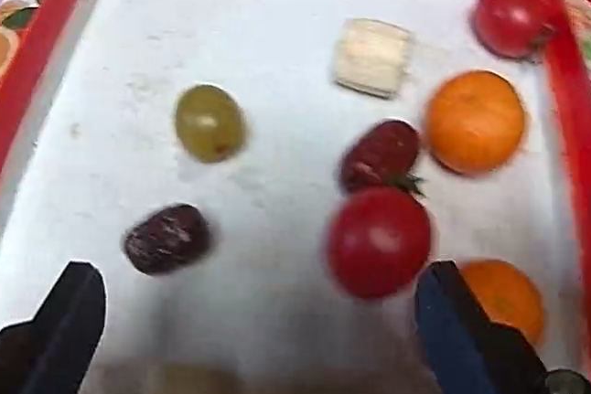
### Listing them left to right as the camera sees them, which should I name first, the green grape at (209, 121) or the tomato at (510, 22)?
the green grape

### Suppose someone exchanges the positions of the dark red date at (378, 154) and the green grape at (209, 121); where would the green grape at (209, 121) sit relative to the dark red date at (378, 154) in the photo, right or left?
right

### Where should a text box go to avoid covering the tray at (573, 79), left or right?
left

### Trimming the image upward from its lower edge, which of the green grape at (209, 121) or the tomato at (510, 22) is the last to be trimmed off?
the tomato

### Suppose the pale banana chunk at (371, 57) was accidentally set down in the purple-brown date at (167, 237)'s spot. To return it, should it go right or left in this view?
right

### A graduated filter darkens the photo progressively toward its bottom edge. Which of the tomato at (510, 22) or the dark red date at (378, 154) gets darkened more?
the dark red date

